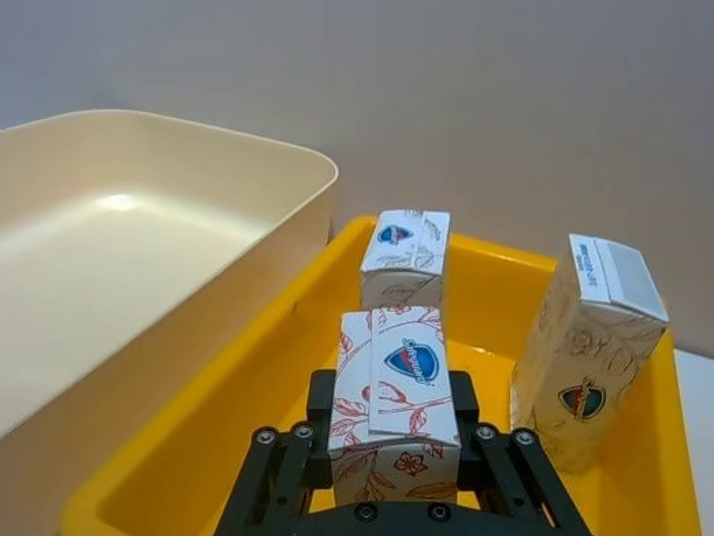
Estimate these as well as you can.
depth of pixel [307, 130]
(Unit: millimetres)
408
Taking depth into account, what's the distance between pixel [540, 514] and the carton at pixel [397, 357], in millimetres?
57
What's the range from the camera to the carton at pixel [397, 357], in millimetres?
162
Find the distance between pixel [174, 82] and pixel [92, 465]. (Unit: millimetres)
326
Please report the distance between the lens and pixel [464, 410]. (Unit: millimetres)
155
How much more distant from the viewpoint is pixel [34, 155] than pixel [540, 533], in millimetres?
304
